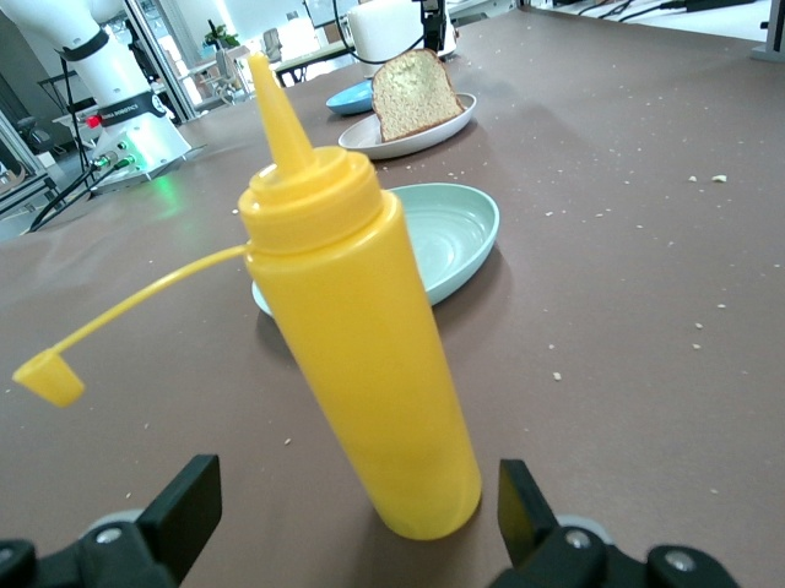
### Which ways, and how much each, should the gripper shift so its fingertips land on the yellow mustard bottle at x=355, y=342? In inches, please. Tell me briefly.
Shift 0.0 inches left, 2.0 inches up and 1.1 inches back.

